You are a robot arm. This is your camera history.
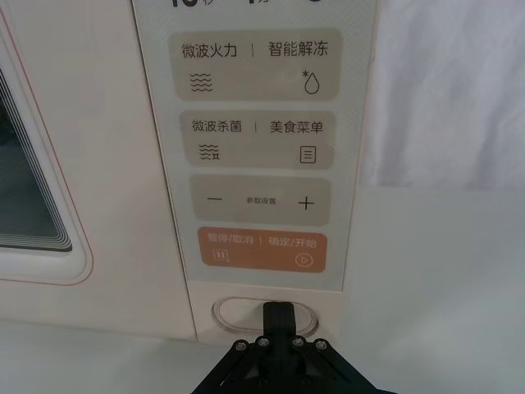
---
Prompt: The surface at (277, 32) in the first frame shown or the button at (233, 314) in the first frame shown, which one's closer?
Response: the surface at (277, 32) in the first frame shown

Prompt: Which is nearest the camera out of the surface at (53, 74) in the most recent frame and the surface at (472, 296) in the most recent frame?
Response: the surface at (53, 74) in the most recent frame

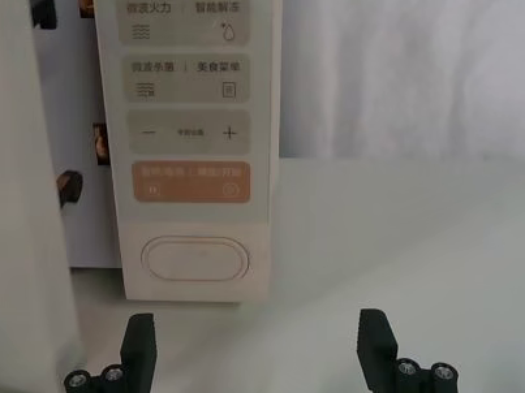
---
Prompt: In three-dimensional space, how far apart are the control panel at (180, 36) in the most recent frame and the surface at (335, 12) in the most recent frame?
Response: 13.6 in

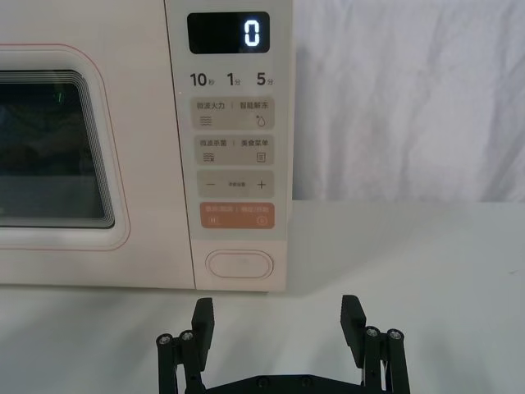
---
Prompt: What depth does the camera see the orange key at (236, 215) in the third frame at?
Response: 10.1 in

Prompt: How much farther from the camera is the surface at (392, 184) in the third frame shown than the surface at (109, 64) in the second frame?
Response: 13.8 in

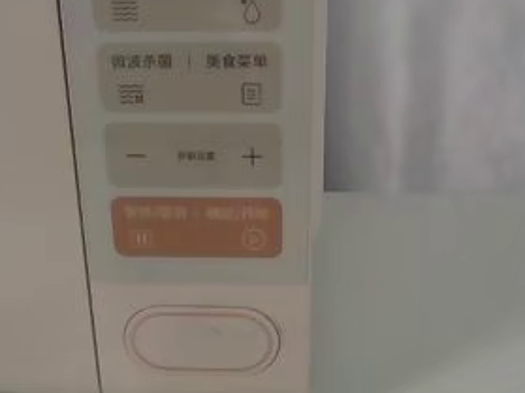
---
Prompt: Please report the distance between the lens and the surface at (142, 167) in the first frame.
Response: 5.4 in

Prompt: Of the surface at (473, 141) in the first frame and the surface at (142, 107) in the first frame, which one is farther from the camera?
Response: the surface at (473, 141) in the first frame

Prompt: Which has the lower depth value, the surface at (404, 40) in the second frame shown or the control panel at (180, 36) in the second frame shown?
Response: the control panel at (180, 36) in the second frame shown

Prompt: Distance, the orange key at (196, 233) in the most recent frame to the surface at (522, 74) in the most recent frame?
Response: 15.1 in

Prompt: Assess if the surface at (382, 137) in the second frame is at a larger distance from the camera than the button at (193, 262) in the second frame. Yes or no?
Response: yes

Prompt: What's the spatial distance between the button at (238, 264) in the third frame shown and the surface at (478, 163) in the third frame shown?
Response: 19.3 in

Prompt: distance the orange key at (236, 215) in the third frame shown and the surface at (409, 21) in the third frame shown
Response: 16.8 in

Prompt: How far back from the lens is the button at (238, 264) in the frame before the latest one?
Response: 10.8 in

